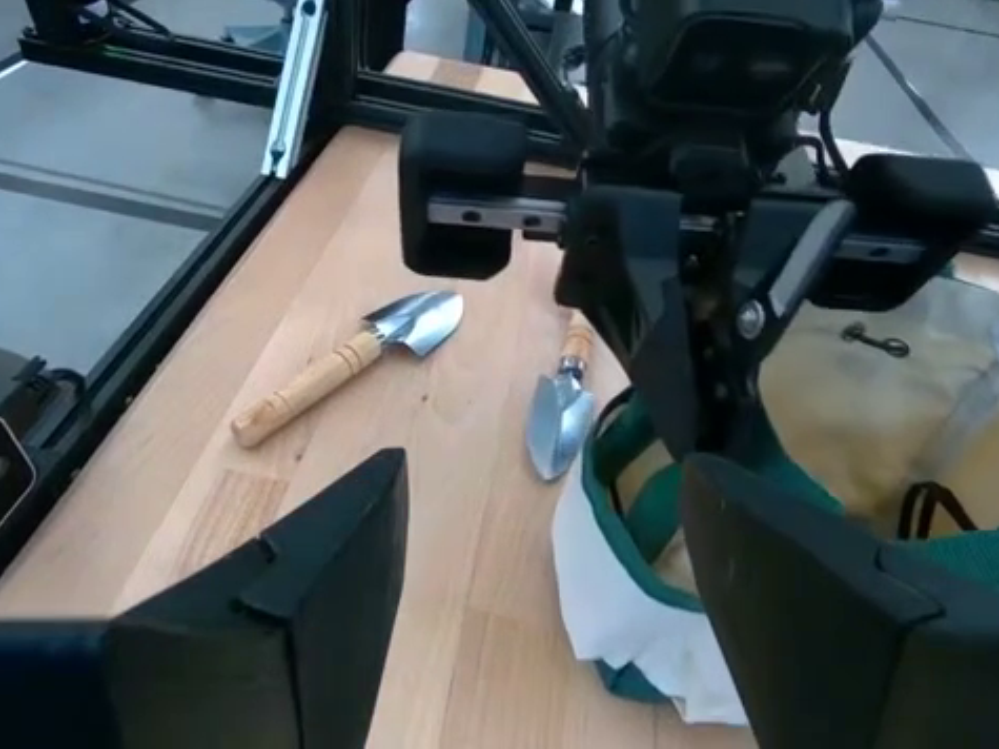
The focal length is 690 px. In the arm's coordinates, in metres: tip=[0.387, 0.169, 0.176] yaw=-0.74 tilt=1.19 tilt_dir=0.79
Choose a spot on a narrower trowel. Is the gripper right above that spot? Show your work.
Narrower trowel: at (554, 421)
Where the gripper would land: below the picture
Gap right in the picture ≈ 0.044 m
Gap up in the picture ≈ 0.182 m
Picture right, in the arm's axes = (cos(yaw), sin(yaw)) = (cos(-0.74), sin(-0.74)) = (0.738, -0.674)
Picture up, in the arm's axes = (-sin(yaw), cos(yaw)) = (0.674, 0.738)
Move = gap right × picture right + gap up × picture up = 0.044 × (0.738, -0.674) + 0.182 × (0.674, 0.738) = (0.155, 0.105) m
Target = tip + move = (0.387, 0.169) + (0.155, 0.105) = (0.542, 0.274) m
Distance to move = √(0.155² + 0.105²) = 0.187 m
Lined up (within 0.02 m)? 0.187 ≥ 0.02, so no
